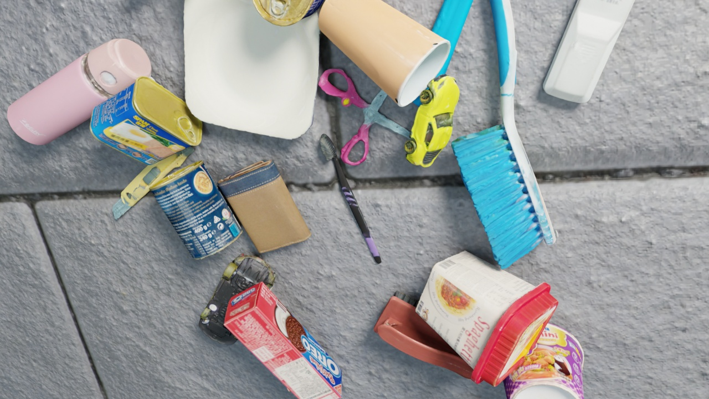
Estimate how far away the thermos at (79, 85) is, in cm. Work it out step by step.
Edges: (16, 134), (143, 49)
True size parallel to the image plane ≈ 19.5 cm
Size in the image = √((143 − 16)² + (134 − 49)²) = 153 px
Focal length ≈ 510 px
Distance from the camera = focal length × true size / size in the image = 510 × 19.5 / 153 = 65.0 cm
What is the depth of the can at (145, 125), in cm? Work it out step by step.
Edges: (108, 145), (179, 97)
True size parallel to the image plane ≈ 10.5 cm
Size in the image = √((179 − 108)² + (145 − 97)²) = 86 px
Distance from the camera = focal length × true size / size in the image = 510 × 10.5 / 86 = 62.3 cm
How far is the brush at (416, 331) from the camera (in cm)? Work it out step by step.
Edges: (390, 298), (470, 378)
True size parallel to the image plane ≈ 14.8 cm
Size in the image = √((470 − 390)² + (378 − 298)²) = 113 px
Distance from the camera = focal length × true size / size in the image = 510 × 14.8 / 113 = 66.8 cm
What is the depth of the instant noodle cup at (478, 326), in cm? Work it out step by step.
Edges: (421, 294), (536, 342)
True size parallel to the image plane ≈ 14.6 cm
Size in the image = √((536 − 421)² + (342 − 294)²) = 125 px
Distance from the camera = focal length × true size / size in the image = 510 × 14.6 / 125 = 59.6 cm
